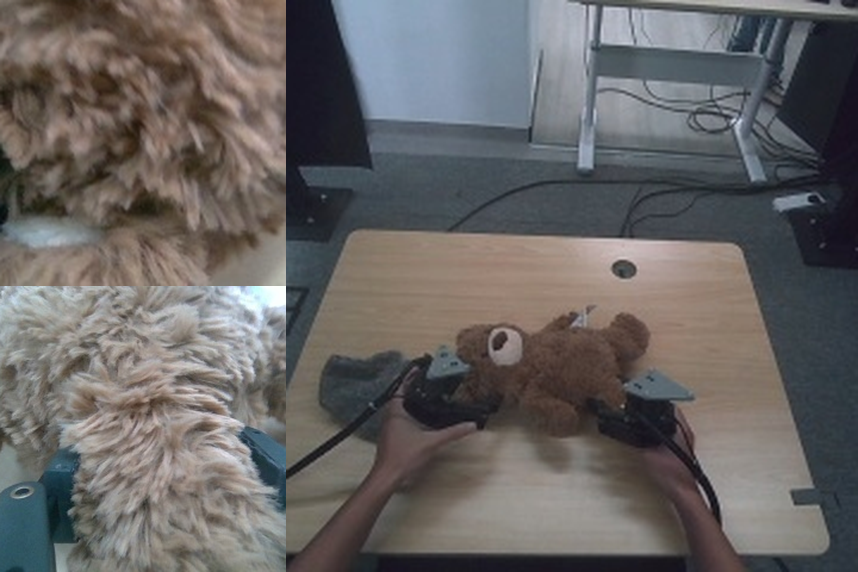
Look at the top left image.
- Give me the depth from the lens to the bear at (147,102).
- about 8.3 centimeters
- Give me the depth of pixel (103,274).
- about 8.7 centimeters
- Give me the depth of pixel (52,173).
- about 8.7 centimeters
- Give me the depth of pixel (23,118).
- about 8.6 centimeters
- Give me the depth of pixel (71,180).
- about 8.8 centimeters
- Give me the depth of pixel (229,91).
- about 8.5 centimeters
